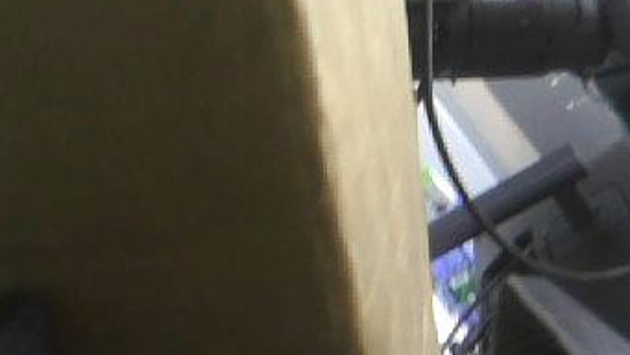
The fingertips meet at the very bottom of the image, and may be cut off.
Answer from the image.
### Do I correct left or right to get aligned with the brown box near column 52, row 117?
My answer: left.

